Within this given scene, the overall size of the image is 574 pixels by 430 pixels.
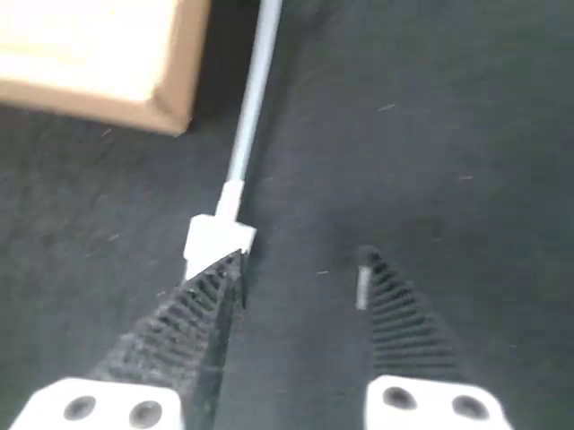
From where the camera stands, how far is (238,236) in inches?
6.70

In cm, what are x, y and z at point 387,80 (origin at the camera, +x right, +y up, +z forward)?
(4.7, 5.8, 18.1)

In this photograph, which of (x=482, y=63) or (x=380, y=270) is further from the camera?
(x=482, y=63)

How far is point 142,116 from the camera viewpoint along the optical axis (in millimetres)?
148

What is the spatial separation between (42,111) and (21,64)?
6.4 cm

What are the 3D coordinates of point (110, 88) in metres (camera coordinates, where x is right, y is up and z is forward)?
(-0.050, 0.036, 0.120)

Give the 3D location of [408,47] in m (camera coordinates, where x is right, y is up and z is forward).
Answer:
(0.056, 0.073, 0.181)

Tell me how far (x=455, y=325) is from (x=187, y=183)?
0.435ft

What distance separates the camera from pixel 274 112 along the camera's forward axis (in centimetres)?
17.9

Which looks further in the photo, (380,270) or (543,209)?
(543,209)

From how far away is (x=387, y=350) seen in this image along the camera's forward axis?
9.3cm

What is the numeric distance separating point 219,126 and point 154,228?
2.07 inches

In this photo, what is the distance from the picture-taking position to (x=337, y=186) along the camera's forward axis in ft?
0.589

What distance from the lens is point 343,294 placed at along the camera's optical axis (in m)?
0.179

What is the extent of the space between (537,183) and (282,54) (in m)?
0.127

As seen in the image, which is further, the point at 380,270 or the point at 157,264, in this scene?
the point at 157,264

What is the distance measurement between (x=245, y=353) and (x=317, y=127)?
10.4 cm

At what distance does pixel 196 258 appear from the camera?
16.9 centimetres

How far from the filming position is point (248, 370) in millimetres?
177

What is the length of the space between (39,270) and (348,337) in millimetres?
137

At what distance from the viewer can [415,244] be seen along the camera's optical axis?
7.07 inches
